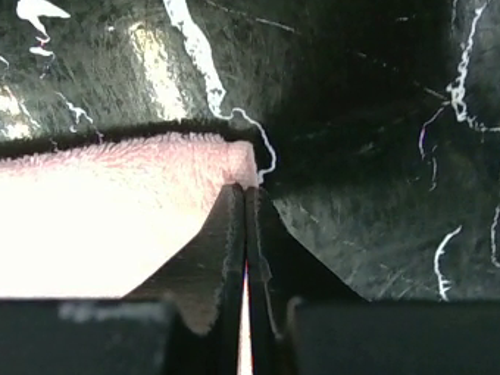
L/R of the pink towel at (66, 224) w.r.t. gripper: Left
